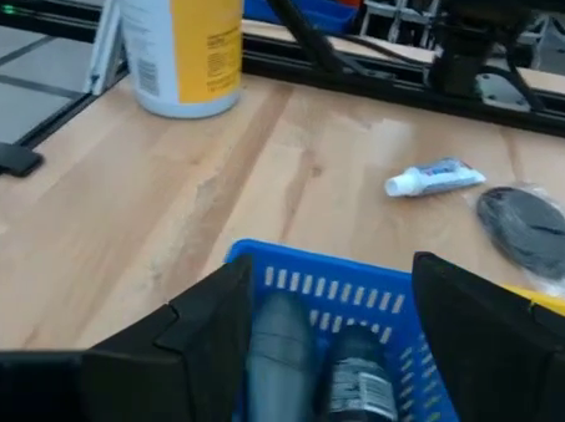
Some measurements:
[request] Work out how far left or right the dark bottle seen at (272, 344) is from the claw. Roughly is fine.
[reply] 0.02 meters to the left
[request] Along the approach direction, how far must the gripper still advance to reach the blue tray seen at (317, 279)? Roughly is fine.
[reply] 0.09 meters
[request] In the end effector frame, what up/down move lines me up with the dark bottle seen at (272, 344)? Roughly is fine.
[reply] 0.07 meters down
[request] Which way in the onboard image, up or down, gets the tool pointing at the blue tray seen at (317, 279)?
[reply] down
